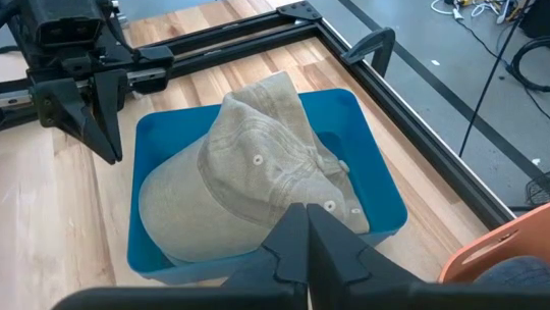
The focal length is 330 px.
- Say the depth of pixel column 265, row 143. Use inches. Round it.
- 10 in
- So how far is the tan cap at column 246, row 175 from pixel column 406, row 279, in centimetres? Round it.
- 20 cm
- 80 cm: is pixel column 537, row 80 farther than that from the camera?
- Yes
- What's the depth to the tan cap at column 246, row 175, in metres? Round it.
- 0.26 m
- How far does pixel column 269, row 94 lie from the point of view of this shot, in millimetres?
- 330 mm
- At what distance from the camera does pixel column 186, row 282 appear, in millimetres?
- 317 mm
